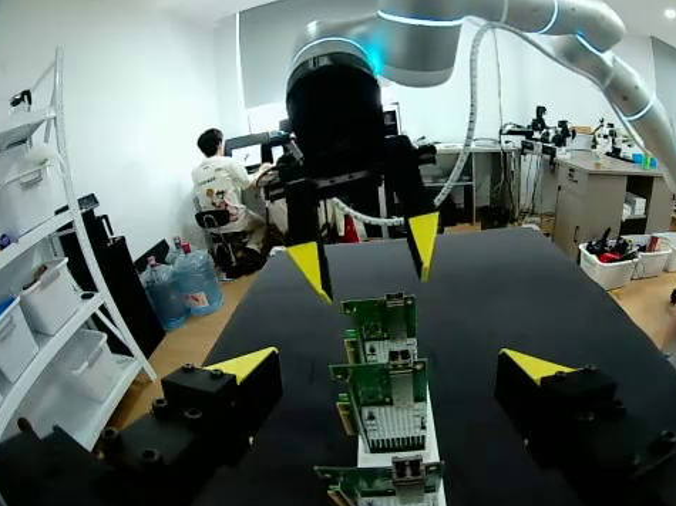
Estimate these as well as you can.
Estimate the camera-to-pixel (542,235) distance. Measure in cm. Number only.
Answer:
60.4
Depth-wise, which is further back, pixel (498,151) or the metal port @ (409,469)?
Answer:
pixel (498,151)
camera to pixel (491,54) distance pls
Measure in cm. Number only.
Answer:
222.7
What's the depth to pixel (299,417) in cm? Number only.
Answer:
31.5
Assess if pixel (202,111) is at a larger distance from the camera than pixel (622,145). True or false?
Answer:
True.
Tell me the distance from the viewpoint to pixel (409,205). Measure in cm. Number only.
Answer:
19.8
